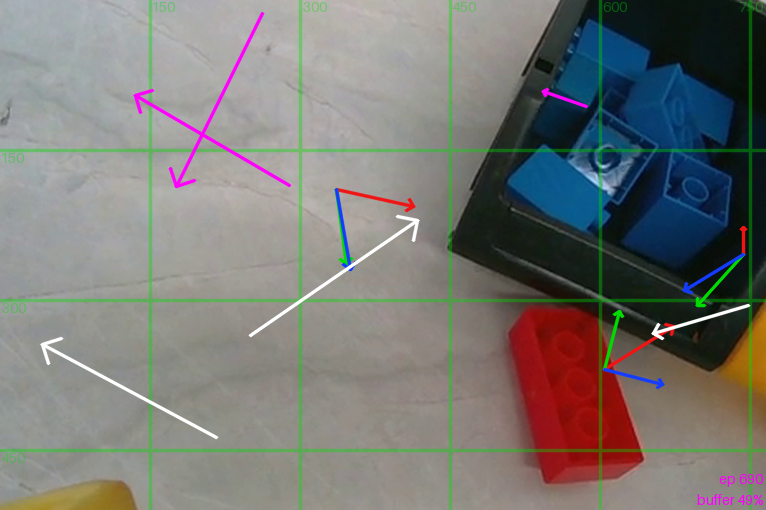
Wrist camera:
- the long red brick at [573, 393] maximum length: 67 millimetres.
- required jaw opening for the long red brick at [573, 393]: 37 millimetres.
